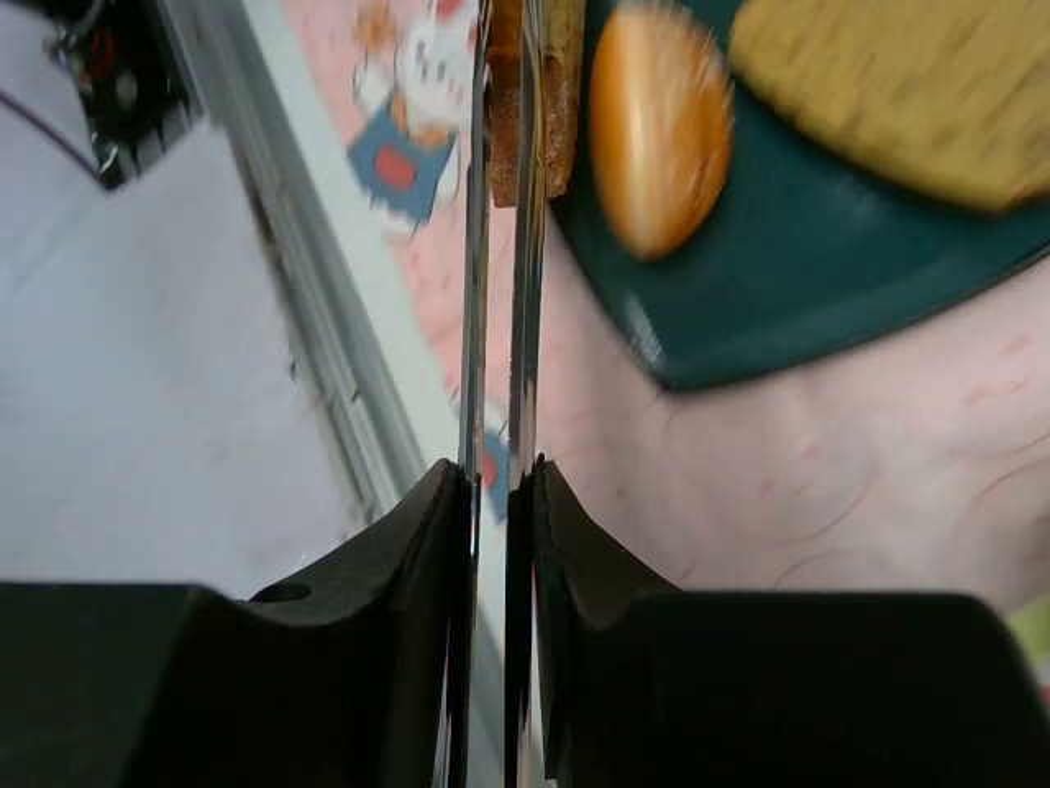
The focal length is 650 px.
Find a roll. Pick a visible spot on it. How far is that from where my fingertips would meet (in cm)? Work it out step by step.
Where the fingertips would meet: at (498, 475), depth ≈ 14.9 cm
Roll: at (660, 133), depth ≈ 20.3 cm
Forward = object depth − fingertip depth = 20.3 − 14.9 = 5.4 cm
Right of the fingertips ≈ 4.9 cm
Down from the fingertips ≈ -10.2 cm
Total distance = √(forward² + right² + down²) = √(5.4² + 4.9² + (-10.2)²) = 12.5 cm
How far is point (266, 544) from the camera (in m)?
0.38
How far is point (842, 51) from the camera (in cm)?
19.9
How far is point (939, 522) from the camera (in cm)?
22.3
